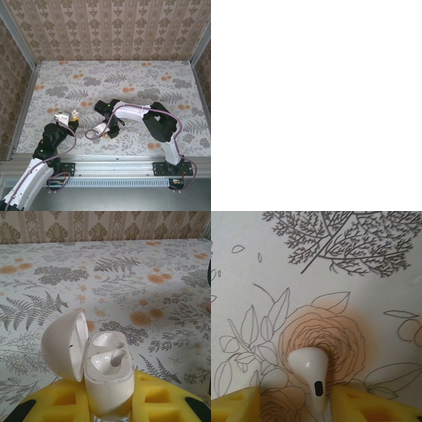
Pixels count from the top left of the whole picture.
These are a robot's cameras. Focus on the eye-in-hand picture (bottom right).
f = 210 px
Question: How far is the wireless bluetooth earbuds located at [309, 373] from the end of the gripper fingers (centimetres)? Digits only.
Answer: 2

